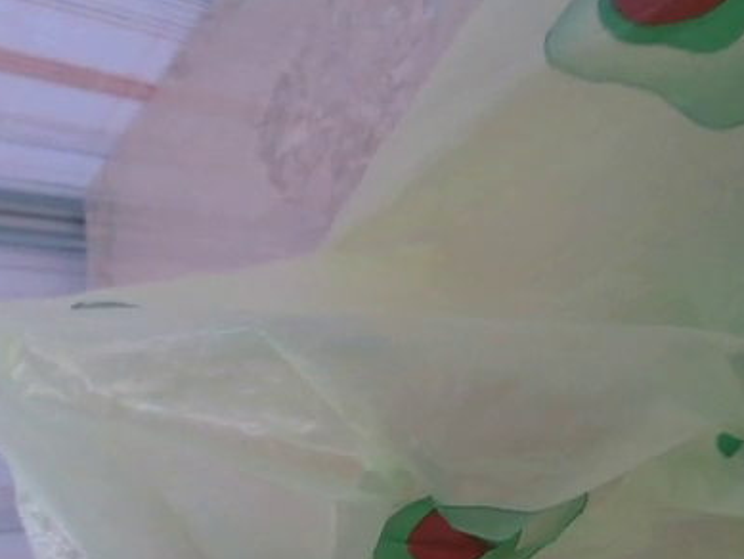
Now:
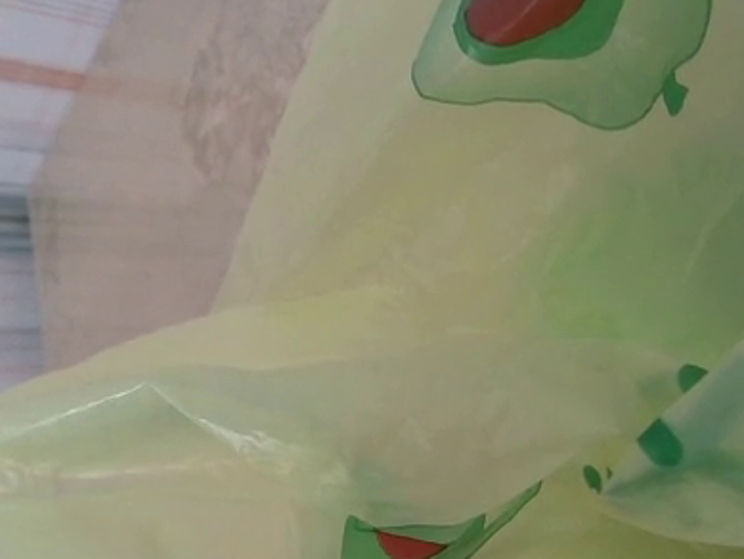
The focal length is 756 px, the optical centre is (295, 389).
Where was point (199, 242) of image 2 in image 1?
[269, 256]
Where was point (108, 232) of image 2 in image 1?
[170, 240]
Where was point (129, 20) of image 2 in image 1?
[207, 37]
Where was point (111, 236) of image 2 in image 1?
[174, 244]
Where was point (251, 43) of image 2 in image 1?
[338, 69]
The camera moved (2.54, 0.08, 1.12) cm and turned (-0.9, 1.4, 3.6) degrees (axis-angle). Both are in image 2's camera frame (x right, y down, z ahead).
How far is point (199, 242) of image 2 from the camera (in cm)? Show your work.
Same point in image 1: (269, 256)
Lens distortion: small
With the camera's turn undone = (269, 256) rotated by (0.9, -1.4, -3.6) degrees = (242, 246)
Parallax in x = 242 - 199 = 43 px
Pixels from centre = 242 - 295 = -53 px
Depth = (focal length * move right - pixels from centre * move ahead) / parallax = (756 * 2.54 - (-53) * 1.12) / 43 = (1920.24 - (-59.36)) / 43 = 1979.6 / 43 = 46.0 cm
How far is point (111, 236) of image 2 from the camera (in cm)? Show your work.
Same point in image 1: (174, 244)
Lens distortion: small
With the camera's turn undone = (174, 244) rotated by (0.9, -1.4, -3.6) degrees = (145, 240)
Parallax in x = 145 - 111 = 34 px
Pixels from centre = 145 - 295 = -150 px
Depth = (focal length * move right - pixels from centre * move ahead) / parallax = (756 * 2.54 - (-150) * 1.12) / 34 = (1920.24 - (-168)) / 34 = 2088.24 / 34 = 61.4 cm
